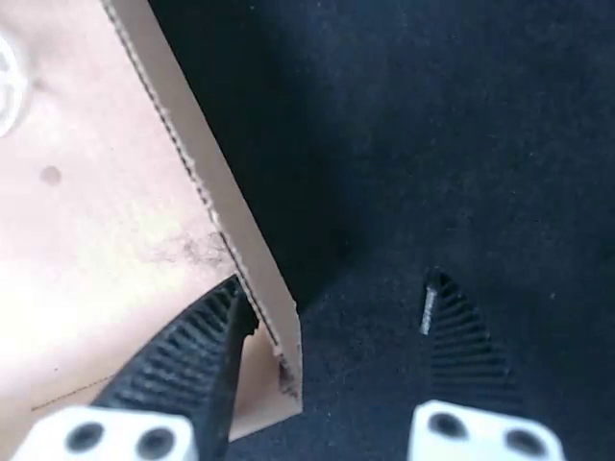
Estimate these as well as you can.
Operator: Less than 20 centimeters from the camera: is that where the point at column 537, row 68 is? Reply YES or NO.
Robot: YES.
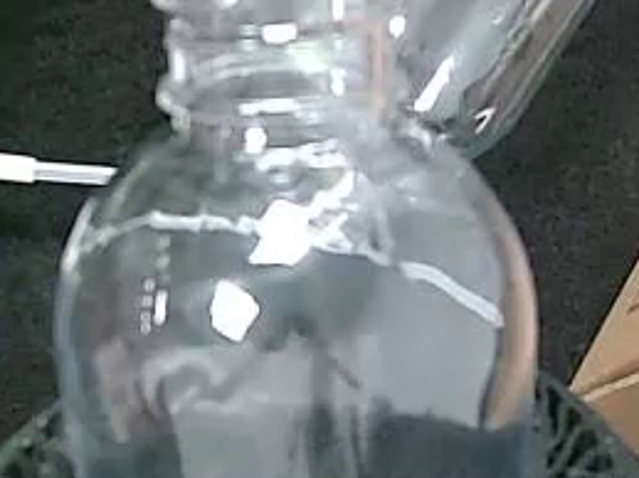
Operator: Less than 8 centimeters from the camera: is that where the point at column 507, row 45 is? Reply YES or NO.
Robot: NO.
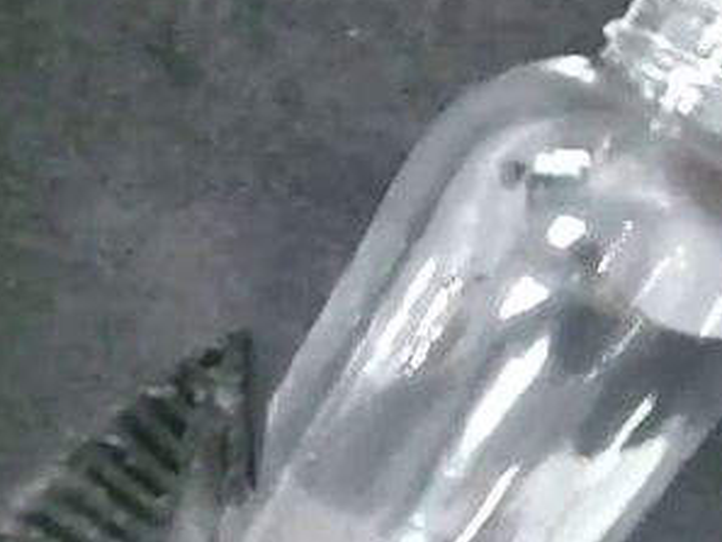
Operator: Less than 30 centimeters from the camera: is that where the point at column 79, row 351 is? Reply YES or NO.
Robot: YES.
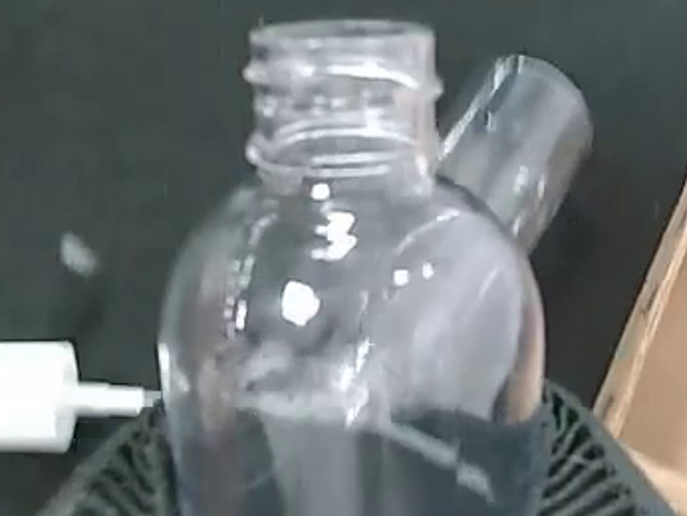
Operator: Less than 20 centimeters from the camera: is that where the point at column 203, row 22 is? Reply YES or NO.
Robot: NO.
